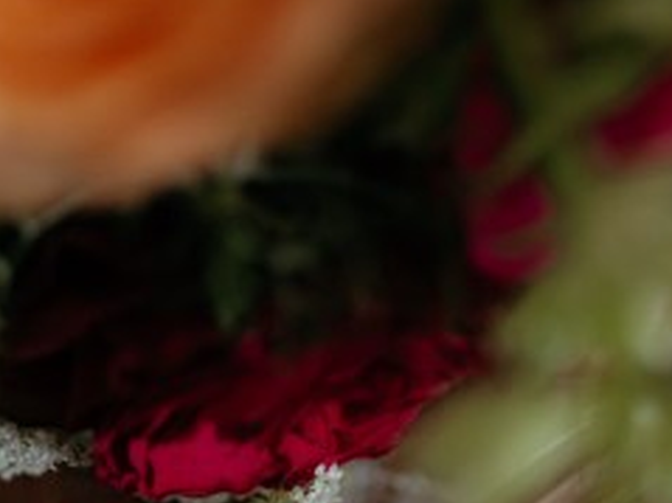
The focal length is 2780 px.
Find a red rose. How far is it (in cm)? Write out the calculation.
Pixel: (279, 414)
Opposite edges: (97, 467), (473, 358)
Span in the image = √((473 − 97)² + (467 − 358)²) = 391 px
Real span ≈ 5.0 cm
Distance from the camera = focal length × real span / span in the image = 2780 × 5.0 / 391 = 35.5 cm
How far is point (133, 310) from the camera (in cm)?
31.7
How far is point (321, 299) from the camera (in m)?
0.306
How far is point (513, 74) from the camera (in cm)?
27.1
